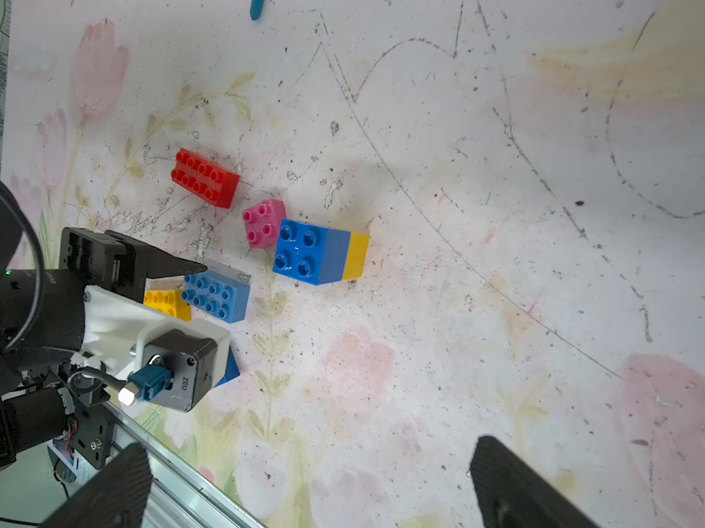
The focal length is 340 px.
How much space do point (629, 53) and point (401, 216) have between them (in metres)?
0.144

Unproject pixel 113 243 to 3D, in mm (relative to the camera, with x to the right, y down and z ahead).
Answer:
(-153, -12, 197)

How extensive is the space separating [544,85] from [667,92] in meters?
0.056

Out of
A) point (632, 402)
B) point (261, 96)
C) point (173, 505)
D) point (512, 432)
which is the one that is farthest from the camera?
point (173, 505)

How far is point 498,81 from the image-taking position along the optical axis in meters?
0.230

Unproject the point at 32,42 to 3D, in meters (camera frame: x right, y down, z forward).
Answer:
(-0.459, -0.298, 0.427)

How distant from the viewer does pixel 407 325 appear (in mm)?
253

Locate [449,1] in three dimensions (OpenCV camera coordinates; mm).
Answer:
(63, -164, 238)

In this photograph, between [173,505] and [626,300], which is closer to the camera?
[626,300]

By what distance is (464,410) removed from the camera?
242mm

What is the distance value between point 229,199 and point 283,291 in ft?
0.316

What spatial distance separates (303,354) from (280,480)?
112 millimetres

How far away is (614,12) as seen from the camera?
210mm

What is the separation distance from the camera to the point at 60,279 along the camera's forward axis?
0.186 m

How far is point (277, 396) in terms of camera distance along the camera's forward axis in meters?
0.295

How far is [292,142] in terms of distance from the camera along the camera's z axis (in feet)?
0.927

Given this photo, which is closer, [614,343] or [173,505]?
[614,343]

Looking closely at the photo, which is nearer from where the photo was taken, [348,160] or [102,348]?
[102,348]

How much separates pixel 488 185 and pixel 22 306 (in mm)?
288

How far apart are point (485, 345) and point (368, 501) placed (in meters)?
0.148

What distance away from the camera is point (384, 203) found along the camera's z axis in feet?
0.843

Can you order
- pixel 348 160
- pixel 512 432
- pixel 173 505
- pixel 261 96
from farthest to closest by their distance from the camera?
pixel 173 505 > pixel 261 96 > pixel 348 160 > pixel 512 432

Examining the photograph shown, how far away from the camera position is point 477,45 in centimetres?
23.3
